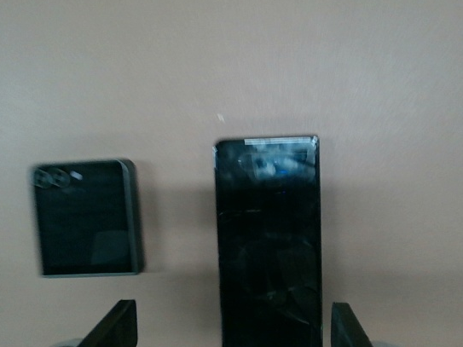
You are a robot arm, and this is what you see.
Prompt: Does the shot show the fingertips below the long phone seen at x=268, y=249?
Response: yes

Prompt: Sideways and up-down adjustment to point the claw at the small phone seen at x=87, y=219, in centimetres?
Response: left: 10.9 / up: 3.1

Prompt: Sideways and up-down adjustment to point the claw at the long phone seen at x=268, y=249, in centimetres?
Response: right: 1.8 / up: 1.3

